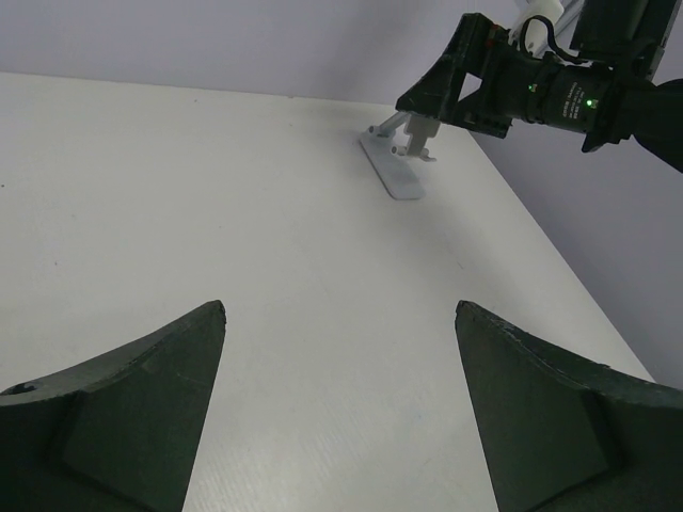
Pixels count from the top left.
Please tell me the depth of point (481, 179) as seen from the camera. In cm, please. I'd estimate 71.2 cm.
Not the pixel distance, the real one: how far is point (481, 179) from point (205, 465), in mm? It's about 615 mm.
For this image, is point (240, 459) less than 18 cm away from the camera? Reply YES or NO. NO.
